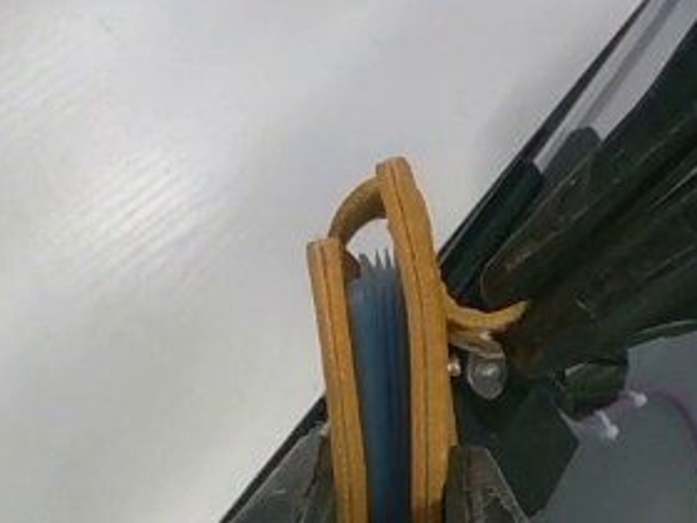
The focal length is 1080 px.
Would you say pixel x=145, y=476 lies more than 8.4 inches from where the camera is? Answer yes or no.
Yes
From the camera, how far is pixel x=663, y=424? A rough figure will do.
27 inches
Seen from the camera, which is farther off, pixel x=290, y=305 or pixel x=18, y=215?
Pixel x=290, y=305
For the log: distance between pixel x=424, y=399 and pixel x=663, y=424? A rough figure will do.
24 inches
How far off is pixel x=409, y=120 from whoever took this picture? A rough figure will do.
22 inches
